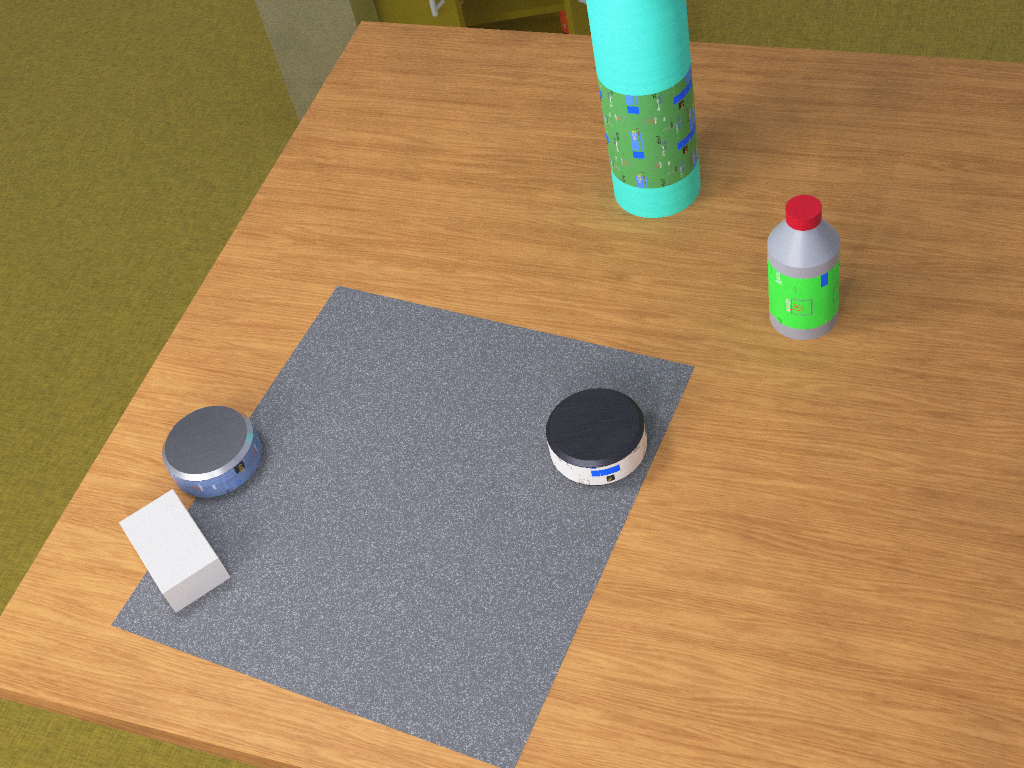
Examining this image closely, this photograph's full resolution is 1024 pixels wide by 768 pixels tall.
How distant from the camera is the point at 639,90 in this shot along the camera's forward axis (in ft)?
4.018

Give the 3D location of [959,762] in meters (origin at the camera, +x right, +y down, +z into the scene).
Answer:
(0.316, 0.268, 0.953)

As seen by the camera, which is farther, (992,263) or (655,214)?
(655,214)

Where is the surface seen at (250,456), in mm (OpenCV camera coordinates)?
(-234, 65, 1208)

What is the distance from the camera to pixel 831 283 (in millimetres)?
1171

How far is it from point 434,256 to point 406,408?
19.5 centimetres

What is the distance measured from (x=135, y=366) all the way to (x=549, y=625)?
5.675 feet

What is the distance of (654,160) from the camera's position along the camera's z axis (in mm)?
1288

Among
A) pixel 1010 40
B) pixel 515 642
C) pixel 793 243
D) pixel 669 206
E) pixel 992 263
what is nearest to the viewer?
pixel 515 642

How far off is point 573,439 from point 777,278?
22.8 centimetres

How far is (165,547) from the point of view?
1.147 metres

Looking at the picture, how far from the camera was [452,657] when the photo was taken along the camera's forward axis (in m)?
1.072

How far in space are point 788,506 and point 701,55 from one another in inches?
23.84

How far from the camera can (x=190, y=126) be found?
3.068m

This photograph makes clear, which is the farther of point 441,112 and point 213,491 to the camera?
point 441,112

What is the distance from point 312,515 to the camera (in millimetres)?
1184

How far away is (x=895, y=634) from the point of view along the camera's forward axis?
102.2 centimetres
